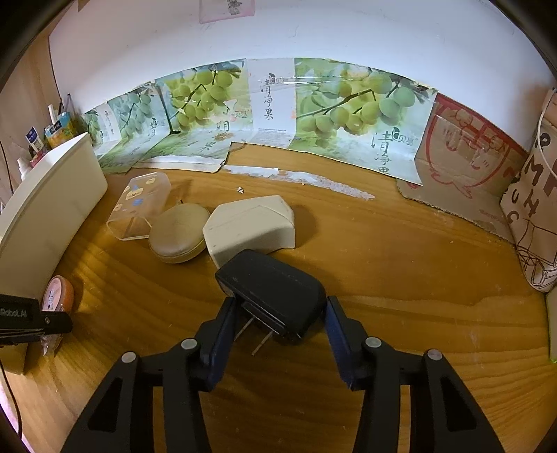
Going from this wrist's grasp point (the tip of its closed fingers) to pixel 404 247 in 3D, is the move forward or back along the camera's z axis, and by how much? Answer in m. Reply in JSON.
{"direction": "forward", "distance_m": 0.022}

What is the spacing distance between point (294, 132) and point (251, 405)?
28.0 centimetres

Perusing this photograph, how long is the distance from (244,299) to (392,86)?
0.24 metres

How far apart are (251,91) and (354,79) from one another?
12.4 centimetres

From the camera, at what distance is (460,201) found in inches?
7.11

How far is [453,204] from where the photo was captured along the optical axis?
0.18 metres

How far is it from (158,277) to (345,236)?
0.14m

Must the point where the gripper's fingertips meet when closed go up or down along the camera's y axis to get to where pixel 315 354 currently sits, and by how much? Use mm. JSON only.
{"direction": "down", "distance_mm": 25}

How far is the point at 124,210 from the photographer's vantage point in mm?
144

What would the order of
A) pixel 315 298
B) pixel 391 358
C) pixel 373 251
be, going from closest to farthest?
pixel 391 358
pixel 315 298
pixel 373 251

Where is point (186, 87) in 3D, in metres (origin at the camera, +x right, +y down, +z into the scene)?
(-0.133, -0.223, 0.218)

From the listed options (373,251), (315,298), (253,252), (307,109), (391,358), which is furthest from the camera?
(307,109)

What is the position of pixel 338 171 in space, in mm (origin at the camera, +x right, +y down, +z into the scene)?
(57, -76, 205)

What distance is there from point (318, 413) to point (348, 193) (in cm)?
17.3

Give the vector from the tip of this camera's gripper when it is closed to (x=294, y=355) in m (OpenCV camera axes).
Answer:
(0.006, 0.025, -0.018)

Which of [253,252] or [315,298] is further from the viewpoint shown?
[253,252]

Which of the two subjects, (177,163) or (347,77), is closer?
(347,77)

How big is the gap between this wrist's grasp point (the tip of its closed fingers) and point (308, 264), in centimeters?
3.3

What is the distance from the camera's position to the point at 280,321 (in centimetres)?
9.6

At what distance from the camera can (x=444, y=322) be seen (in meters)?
0.11

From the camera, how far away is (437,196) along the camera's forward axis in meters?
0.18

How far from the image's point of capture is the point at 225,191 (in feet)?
0.62

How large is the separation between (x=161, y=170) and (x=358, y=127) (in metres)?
0.24

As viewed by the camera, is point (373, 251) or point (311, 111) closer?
point (373, 251)

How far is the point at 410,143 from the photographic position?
8.00 inches

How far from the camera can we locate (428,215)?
17.1cm

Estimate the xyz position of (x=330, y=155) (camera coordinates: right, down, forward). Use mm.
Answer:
(54, -102, 221)
